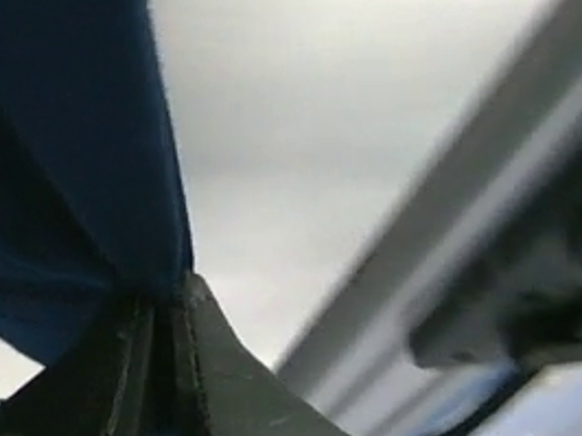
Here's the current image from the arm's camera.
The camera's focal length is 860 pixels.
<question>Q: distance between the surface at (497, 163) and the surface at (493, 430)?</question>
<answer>20.8 centimetres.</answer>
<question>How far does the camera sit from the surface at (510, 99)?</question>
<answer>16.5 centimetres.</answer>
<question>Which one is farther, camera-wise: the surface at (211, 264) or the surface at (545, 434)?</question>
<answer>The surface at (545, 434).</answer>
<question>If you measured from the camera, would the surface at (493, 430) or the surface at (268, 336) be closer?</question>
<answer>The surface at (268, 336).</answer>
